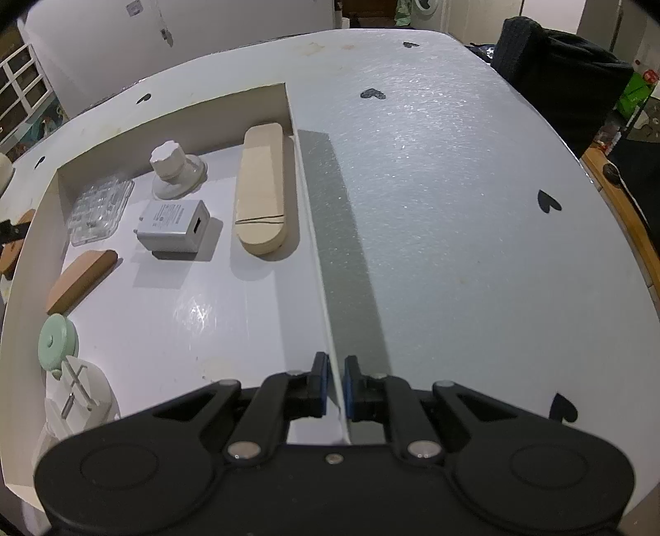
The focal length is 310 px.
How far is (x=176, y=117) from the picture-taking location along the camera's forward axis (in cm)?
22.1

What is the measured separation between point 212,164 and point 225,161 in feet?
0.043

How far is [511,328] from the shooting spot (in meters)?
0.173

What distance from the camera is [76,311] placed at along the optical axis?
0.627ft

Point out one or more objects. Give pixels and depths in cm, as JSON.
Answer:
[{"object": "white box", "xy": [300, 302], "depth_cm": 18.7}]

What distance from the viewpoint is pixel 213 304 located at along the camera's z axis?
18.9cm

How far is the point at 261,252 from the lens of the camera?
0.197m

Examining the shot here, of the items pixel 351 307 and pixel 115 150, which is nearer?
pixel 351 307

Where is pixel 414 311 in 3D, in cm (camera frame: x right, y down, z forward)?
(4.7, 1.5, 18.2)

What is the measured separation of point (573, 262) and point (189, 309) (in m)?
0.288

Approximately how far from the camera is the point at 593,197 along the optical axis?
8.60 inches

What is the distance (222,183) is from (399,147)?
0.154 meters

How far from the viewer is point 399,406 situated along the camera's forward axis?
7.4cm

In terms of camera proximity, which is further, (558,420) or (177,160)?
(177,160)

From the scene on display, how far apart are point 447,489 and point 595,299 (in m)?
0.226

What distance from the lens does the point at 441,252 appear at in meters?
0.198

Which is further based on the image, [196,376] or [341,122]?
[341,122]

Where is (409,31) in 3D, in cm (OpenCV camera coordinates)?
(12.8, -44.7, 38.8)
